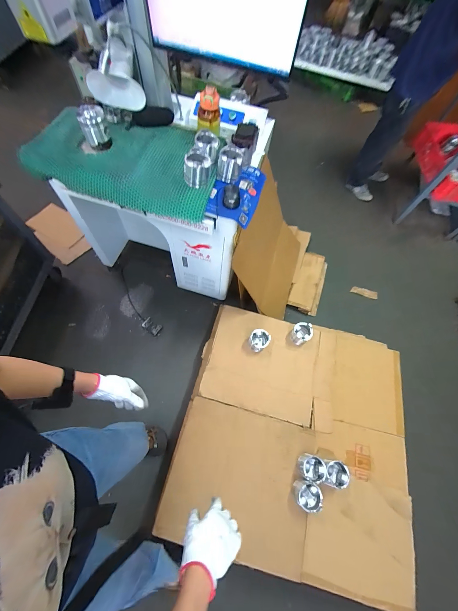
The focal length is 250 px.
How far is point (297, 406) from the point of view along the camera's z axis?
1.145 m

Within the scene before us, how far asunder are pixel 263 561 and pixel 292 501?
0.217 meters

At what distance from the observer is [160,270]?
1.659m

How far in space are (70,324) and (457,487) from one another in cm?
262.0

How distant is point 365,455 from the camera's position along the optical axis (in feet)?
3.606

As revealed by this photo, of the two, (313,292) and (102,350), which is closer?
(102,350)

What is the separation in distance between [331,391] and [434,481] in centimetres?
123.5

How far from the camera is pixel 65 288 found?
1.488 m

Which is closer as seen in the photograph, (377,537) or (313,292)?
(377,537)

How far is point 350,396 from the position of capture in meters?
1.189

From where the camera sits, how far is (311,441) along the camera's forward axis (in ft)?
3.566

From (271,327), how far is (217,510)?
90.0cm

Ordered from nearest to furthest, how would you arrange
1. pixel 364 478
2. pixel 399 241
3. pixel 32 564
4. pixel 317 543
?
1. pixel 32 564
2. pixel 317 543
3. pixel 364 478
4. pixel 399 241

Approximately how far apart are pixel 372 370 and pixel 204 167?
47.97 inches

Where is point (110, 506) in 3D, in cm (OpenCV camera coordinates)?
(-22.3, 37.7, 45.9)

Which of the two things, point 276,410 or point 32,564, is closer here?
point 32,564

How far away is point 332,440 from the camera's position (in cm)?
110.6

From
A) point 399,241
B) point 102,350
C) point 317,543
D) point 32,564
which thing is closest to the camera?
point 32,564

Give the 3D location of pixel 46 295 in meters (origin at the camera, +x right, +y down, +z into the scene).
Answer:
(-1.077, -0.060, 1.446)

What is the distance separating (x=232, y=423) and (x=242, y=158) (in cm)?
111.3

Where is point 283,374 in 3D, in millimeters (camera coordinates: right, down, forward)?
(269, 340, 1216)

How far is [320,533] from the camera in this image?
980mm

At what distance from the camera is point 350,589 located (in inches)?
35.40
